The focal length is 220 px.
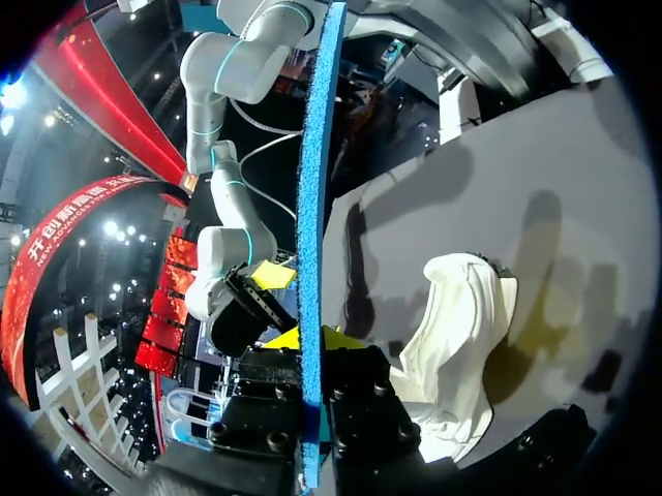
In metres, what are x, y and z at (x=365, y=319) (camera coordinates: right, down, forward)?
(0.104, 0.175, 0.493)

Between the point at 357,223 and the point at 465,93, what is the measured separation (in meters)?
0.71

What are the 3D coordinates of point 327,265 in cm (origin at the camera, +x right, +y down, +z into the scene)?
(2.2, 7.5, 86.5)

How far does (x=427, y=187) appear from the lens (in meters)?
0.41

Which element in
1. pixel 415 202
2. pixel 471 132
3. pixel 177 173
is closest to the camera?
pixel 471 132

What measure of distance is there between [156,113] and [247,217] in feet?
19.79

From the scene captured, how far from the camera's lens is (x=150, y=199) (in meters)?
4.37

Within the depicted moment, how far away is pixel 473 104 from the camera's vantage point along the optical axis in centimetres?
52.7

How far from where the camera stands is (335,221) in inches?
36.67

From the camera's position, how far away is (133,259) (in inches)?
175.82

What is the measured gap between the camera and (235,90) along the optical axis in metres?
0.29

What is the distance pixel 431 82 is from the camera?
2.552ft

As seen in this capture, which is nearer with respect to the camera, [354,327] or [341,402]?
[341,402]

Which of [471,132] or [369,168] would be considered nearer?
[471,132]

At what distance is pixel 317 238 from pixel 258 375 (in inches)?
2.37

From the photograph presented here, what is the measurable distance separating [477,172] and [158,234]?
689.2 centimetres

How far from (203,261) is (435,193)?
489mm

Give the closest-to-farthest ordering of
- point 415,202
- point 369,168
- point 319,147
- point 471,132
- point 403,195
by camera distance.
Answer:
point 319,147 < point 471,132 < point 415,202 < point 403,195 < point 369,168

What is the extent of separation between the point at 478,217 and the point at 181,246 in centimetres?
657.9

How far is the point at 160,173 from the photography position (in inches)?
169.31

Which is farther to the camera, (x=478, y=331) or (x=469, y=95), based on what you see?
(x=469, y=95)

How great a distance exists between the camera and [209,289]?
322 mm

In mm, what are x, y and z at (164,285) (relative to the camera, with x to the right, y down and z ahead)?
(-4443, 1125, 4986)
